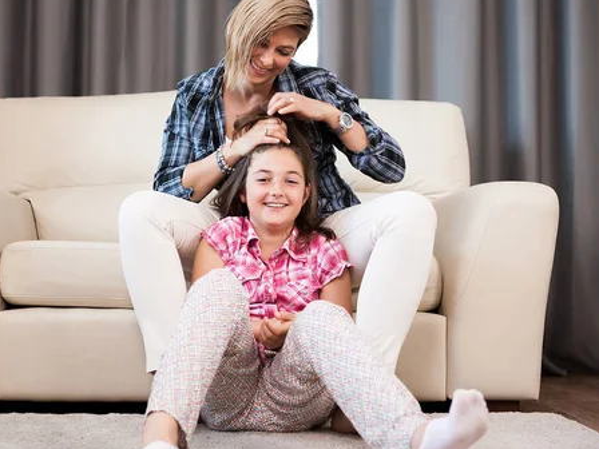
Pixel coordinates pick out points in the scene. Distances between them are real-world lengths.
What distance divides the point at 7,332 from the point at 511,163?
178 cm

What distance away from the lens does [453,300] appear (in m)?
1.83

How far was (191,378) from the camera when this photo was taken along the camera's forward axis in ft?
3.60

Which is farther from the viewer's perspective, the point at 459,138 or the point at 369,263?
the point at 459,138

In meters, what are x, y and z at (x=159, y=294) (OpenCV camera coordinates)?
(-0.26, 0.13, 1.49)

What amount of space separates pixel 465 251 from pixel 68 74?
1.55 meters

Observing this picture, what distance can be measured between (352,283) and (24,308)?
757 millimetres

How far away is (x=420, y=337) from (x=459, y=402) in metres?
0.87

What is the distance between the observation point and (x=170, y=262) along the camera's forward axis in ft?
4.91

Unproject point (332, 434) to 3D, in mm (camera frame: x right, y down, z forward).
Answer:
(58, 373, 1433)

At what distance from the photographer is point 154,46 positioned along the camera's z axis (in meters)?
2.71

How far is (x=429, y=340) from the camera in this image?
181 cm

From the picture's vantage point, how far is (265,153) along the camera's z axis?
157cm

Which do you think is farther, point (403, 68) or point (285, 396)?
point (403, 68)

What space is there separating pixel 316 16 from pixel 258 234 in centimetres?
147

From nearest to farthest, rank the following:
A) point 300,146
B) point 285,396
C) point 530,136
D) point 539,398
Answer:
1. point 285,396
2. point 300,146
3. point 539,398
4. point 530,136

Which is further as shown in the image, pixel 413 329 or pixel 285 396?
pixel 413 329

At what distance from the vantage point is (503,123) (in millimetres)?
2826

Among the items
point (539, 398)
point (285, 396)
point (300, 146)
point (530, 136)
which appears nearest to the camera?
point (285, 396)

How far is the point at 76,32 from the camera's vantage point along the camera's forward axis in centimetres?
273

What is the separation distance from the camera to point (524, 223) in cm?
181

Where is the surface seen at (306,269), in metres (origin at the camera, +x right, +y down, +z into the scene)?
(0.01, 0.08, 1.51)

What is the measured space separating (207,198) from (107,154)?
42 cm
